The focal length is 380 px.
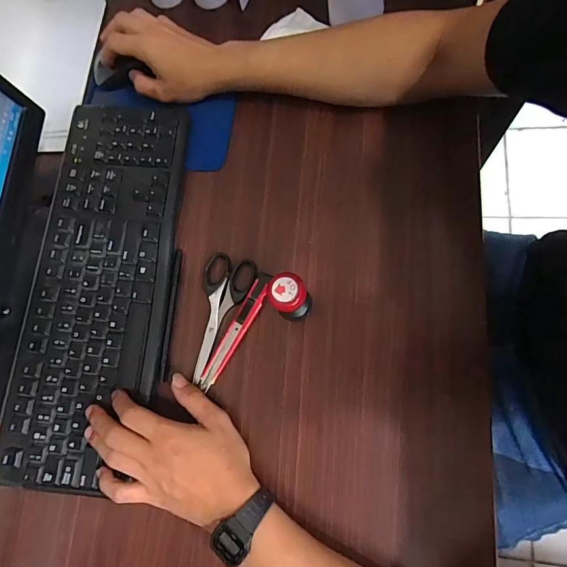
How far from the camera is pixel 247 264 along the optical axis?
1.398 ft

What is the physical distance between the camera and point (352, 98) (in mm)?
435

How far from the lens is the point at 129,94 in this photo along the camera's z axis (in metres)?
0.484

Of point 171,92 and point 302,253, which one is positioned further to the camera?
point 171,92

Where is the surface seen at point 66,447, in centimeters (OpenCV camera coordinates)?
(-21.9, 16.6, 38.3)

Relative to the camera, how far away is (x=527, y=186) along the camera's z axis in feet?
3.646

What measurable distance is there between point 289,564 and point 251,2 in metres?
0.651

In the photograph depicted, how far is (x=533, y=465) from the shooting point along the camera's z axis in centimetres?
45.4

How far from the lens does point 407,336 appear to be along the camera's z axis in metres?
0.412

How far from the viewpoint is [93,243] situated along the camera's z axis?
0.432m

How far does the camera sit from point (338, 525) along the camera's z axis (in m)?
0.351

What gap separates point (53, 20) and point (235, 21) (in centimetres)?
26.8

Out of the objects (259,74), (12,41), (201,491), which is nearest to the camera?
(201,491)

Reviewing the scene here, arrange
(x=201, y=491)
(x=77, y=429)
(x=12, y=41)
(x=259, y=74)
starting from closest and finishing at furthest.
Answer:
(x=201, y=491) → (x=77, y=429) → (x=259, y=74) → (x=12, y=41)

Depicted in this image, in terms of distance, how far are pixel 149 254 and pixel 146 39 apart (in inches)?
9.86

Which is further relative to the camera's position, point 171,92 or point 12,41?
point 12,41

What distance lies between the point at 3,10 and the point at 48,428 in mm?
560

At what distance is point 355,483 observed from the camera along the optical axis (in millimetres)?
364

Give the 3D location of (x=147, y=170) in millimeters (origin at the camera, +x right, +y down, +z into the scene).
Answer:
(-162, -134, 452)

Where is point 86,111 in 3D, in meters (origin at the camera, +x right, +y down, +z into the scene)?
(-0.249, -0.217, 0.478)

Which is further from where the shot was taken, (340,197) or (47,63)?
(47,63)

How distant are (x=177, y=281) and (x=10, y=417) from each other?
21.9 centimetres

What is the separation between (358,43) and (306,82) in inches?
2.68
